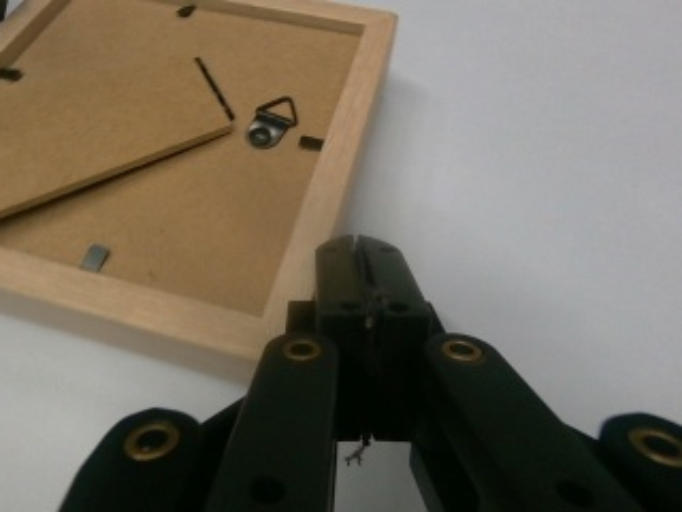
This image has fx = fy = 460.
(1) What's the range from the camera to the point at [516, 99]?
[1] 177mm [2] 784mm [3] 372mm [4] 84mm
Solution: 1
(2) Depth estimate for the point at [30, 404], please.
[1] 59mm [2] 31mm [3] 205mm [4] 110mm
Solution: 4
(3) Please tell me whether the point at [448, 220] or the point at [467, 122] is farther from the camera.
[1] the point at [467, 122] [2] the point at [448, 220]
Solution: 1
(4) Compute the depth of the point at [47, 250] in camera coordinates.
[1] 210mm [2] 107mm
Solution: 2
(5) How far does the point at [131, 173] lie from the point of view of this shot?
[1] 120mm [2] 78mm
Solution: 1
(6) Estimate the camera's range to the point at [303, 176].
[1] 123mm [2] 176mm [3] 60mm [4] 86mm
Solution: 1
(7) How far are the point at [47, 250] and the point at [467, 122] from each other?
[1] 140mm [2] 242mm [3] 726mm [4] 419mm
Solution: 1
